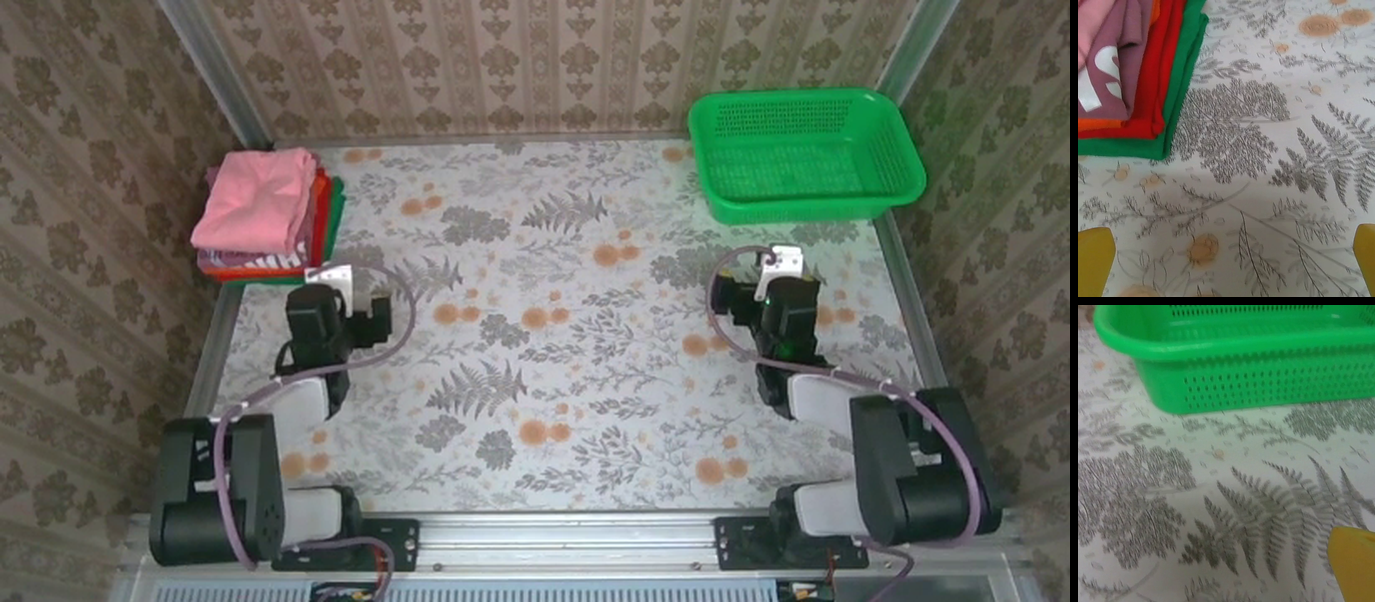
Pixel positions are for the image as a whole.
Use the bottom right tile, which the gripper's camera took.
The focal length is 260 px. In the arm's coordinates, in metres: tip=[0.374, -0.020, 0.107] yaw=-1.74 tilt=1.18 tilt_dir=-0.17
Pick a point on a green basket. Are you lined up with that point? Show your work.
Green basket: at (1261, 389)
Spot straight below the gripper: (1199, 598)
Offset right in the picture ~ 0.062 m
Offset up in the picture ~ 0.165 m
Picture right, in the arm's axes = (cos(yaw), sin(yaw)) = (cos(-1.74), sin(-1.74)) = (-0.168, -0.986)
Picture up, in the arm's axes = (-sin(yaw), cos(yaw)) = (0.986, -0.168)
Move = offset right * picture right + offset up * picture up = 0.062 * (-0.168, -0.986) + 0.165 * (0.986, -0.168) = (0.152, -0.089) m
Goal = tip + move = (0.374, -0.020) + (0.152, -0.089) = (0.526, -0.109) m
Length of the move = sqrt(0.152**2 + (-0.089)**2) = 0.176 m
Lined up (within 0.02 m)? 0.176 >= 0.02, so no
